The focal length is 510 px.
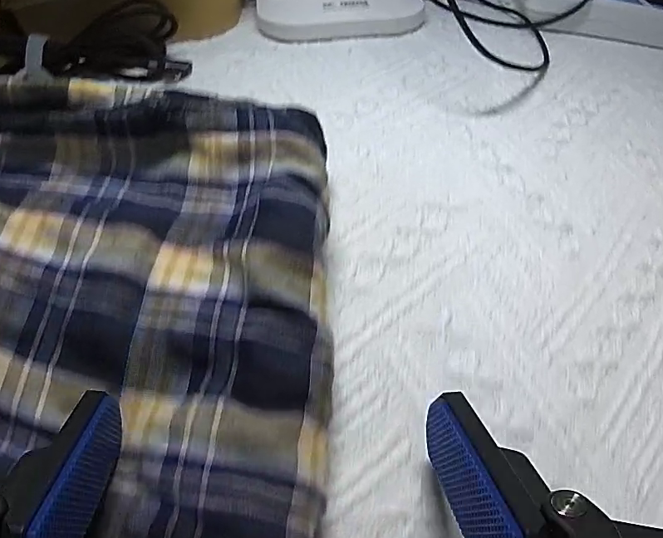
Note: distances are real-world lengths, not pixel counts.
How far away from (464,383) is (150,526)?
0.081m

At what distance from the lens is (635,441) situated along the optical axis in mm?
109

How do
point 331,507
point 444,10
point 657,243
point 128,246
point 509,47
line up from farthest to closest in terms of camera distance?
point 444,10 → point 509,47 → point 657,243 → point 128,246 → point 331,507

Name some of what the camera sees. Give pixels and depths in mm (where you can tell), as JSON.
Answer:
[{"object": "desk", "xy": [611, 281], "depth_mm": 139}, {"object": "coiled cable", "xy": [80, 53]}, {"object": "plaid pants", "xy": [46, 281], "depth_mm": 119}]

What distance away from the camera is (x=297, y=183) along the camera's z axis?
140mm

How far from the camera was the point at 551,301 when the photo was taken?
137 millimetres

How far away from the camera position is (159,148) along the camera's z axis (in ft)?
0.473

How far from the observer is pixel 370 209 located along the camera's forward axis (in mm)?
162

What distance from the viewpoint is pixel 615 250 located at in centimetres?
14.7

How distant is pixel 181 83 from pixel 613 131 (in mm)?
194

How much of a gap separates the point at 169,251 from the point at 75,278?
0.026 metres

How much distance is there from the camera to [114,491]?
0.322 ft

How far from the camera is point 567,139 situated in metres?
0.183

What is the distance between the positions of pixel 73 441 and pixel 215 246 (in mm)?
62

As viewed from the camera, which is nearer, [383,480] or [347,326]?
[383,480]

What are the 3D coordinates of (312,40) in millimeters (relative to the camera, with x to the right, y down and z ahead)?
(-7, -115, 239)

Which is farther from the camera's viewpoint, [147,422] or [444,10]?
[444,10]

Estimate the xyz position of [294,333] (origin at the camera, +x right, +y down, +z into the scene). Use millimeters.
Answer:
(-9, 15, 118)
